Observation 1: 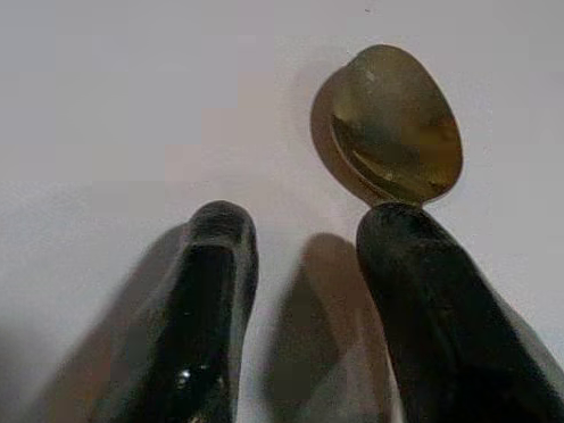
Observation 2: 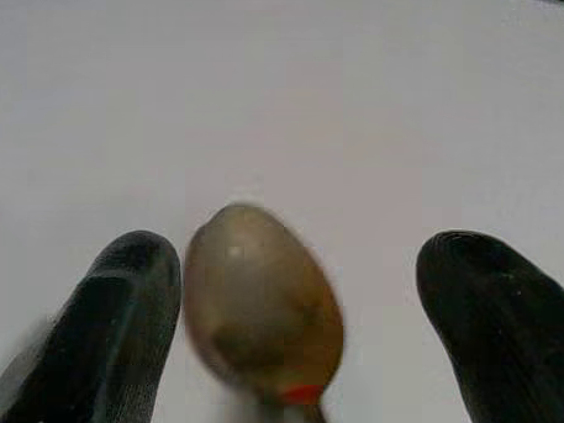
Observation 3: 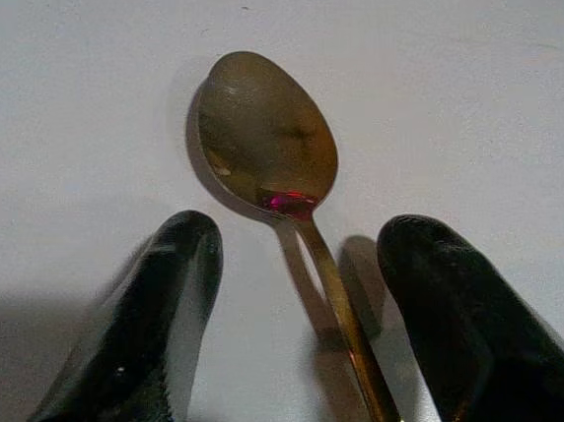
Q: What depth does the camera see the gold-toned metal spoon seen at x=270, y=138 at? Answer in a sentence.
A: In camera coordinates, the gold-toned metal spoon seen at x=270, y=138 has a depth of 11.9cm.
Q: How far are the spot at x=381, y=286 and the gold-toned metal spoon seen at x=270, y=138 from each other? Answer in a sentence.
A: In the real scene, the spot at x=381, y=286 and the gold-toned metal spoon seen at x=270, y=138 are separated by 5.3cm, point to point.
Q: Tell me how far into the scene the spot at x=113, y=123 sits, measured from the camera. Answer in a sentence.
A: Judging by eye, the spot at x=113, y=123 is 11.7cm from the camera.
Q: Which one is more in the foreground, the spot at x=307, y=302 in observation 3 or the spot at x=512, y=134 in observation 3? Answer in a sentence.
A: Measured from the camera, the closer of the spot at x=307, y=302 in observation 3 and the spot at x=512, y=134 in observation 3 is the spot at x=307, y=302 in observation 3.
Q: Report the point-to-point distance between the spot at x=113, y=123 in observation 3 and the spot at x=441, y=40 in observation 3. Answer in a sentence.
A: The 3D distance between the spot at x=113, y=123 in observation 3 and the spot at x=441, y=40 in observation 3 comes to 13.6cm.
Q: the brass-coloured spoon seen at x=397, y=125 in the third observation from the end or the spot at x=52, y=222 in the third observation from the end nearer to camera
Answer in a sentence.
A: Between the brass-coloured spoon seen at x=397, y=125 in the third observation from the end and the spot at x=52, y=222 in the third observation from the end, the one that comes first in depth is the spot at x=52, y=222 in the third observation from the end.
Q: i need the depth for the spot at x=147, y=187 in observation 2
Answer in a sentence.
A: Judging by eye, the spot at x=147, y=187 in observation 2 is 16.9cm from the camera.
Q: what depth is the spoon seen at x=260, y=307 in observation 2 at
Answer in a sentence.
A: The camera is separated from the spoon seen at x=260, y=307 in observation 2 by 14.8cm.
